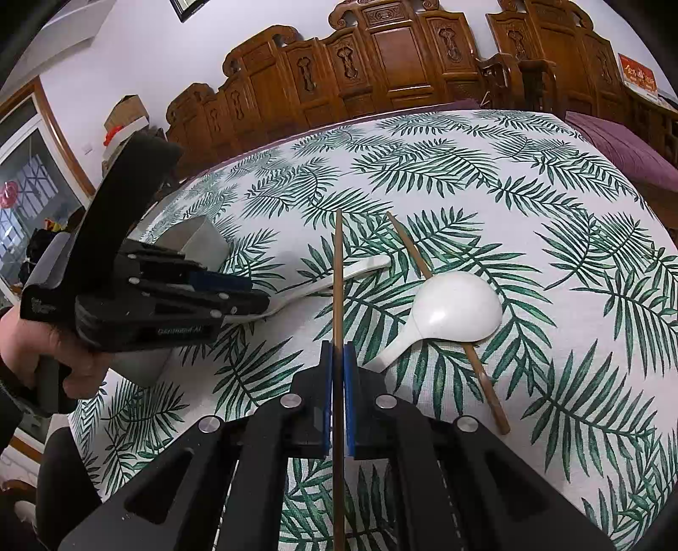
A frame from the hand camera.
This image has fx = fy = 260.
Q: Pixel (489,337) or pixel (227,127), which one's closer?
A: Pixel (489,337)
Q: Give an estimate of the distance between the brown chopstick near (338,271) and the white ladle spoon near (456,312).
A: 7.0 cm
Q: Pixel (270,120) nearer to the lens than the brown chopstick near (338,271)?
A: No
Q: I'm trying to figure out how much farther back pixel (429,232) is than pixel (129,247). Any idea?
A: 5.9 cm
Q: Taking the white ladle spoon near (456,312) as the reference, how far behind it is pixel (168,112) in depth?
A: 120.4 cm
Q: How far does the camera sit from pixel (449,136)?
A: 33.8 cm
Q: How far from pixel (270,120) is pixel (489,337)?
A: 149.9 cm
Q: Determine the distance from pixel (429,232) to pixel (129,247).
A: 24.2 cm
